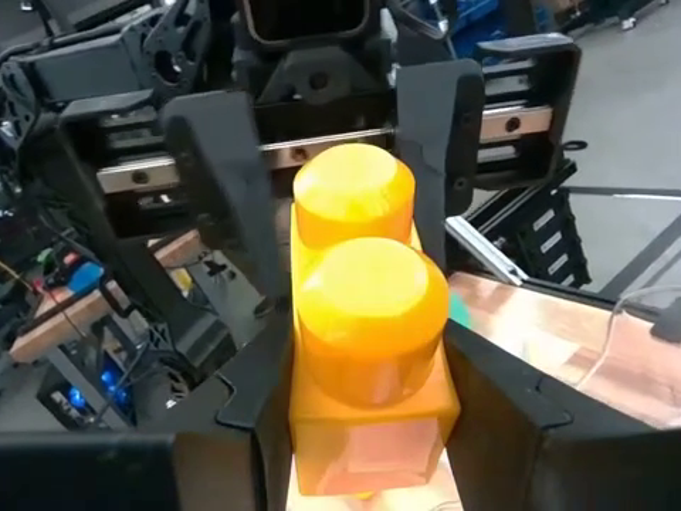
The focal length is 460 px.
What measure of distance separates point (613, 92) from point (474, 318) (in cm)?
321.6

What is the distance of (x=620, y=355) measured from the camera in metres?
0.42

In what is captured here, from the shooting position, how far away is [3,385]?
4.04 metres

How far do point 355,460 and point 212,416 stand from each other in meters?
0.04

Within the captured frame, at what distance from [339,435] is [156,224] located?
0.14m

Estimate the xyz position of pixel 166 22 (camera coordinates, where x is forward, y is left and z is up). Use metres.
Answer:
(0.231, 0.089, 0.119)

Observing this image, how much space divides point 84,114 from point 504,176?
0.16 metres

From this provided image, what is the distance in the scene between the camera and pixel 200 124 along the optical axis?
0.469 feet

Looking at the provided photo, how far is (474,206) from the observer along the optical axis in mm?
773

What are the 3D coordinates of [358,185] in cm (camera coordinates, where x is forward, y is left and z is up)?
(9.3, -0.4, 1.4)

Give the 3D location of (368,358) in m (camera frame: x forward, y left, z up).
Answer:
(0.072, -0.004, -0.016)

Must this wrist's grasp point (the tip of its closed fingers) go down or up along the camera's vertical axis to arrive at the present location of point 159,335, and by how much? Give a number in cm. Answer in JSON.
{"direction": "down", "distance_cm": 6.5}

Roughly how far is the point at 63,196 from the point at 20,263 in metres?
4.59

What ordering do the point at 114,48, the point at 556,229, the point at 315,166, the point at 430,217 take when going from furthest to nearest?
the point at 556,229
the point at 114,48
the point at 430,217
the point at 315,166

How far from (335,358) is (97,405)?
195.8 centimetres

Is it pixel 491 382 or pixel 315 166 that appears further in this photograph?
pixel 315 166

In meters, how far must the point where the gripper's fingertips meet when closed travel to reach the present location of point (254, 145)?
0.07

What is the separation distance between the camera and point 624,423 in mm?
61

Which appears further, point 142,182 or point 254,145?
point 142,182

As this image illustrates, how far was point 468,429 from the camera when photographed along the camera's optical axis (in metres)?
0.08

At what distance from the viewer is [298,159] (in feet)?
0.56

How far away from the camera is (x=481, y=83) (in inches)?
5.91

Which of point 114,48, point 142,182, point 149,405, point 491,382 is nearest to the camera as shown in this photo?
point 491,382

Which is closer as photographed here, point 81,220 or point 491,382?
point 491,382

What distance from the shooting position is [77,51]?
11.84 inches

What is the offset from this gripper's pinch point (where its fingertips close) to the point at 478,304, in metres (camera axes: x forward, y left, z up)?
(0.473, -0.167, -0.042)

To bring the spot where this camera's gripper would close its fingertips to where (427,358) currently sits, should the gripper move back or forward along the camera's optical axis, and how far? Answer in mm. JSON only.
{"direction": "back", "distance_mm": 32}
